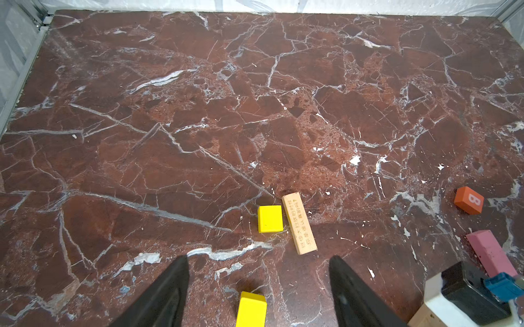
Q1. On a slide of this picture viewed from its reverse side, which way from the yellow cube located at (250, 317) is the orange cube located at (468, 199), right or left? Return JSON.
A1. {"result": "left"}

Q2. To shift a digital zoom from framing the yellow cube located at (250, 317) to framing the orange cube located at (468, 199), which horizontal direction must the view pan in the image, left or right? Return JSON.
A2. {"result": "right"}

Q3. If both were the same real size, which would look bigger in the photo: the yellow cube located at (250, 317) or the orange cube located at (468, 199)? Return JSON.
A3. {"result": "the yellow cube"}

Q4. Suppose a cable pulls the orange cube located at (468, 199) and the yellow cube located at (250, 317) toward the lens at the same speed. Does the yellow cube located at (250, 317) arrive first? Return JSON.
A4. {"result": "yes"}

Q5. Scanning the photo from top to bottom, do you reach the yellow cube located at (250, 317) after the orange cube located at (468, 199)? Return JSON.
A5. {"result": "yes"}

